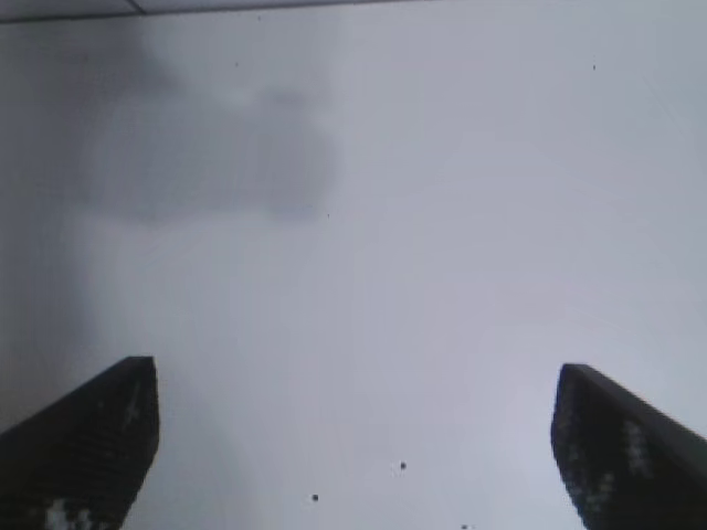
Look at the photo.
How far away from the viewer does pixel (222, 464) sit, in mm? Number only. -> 294
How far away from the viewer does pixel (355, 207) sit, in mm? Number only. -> 289
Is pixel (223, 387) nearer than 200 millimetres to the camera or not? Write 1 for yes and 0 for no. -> 0
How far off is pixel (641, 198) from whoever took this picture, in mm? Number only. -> 287
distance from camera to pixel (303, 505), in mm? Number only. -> 294
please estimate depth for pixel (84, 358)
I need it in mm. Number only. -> 294
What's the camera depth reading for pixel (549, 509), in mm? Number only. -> 293
